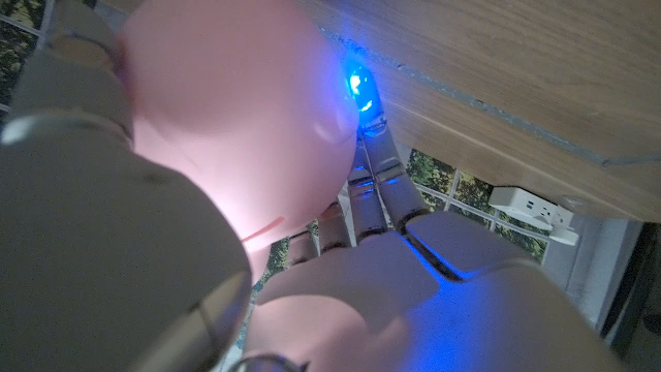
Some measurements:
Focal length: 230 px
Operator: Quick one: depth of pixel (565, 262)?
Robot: about 0.535 meters
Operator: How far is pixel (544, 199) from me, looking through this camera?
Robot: about 0.500 meters
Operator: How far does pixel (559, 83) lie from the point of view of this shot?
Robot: about 0.224 meters
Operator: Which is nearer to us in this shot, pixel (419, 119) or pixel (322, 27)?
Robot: pixel (322, 27)
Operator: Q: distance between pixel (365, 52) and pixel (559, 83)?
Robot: about 0.205 meters
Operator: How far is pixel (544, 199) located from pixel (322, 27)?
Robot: about 0.560 meters
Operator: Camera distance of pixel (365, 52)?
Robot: about 0.304 meters
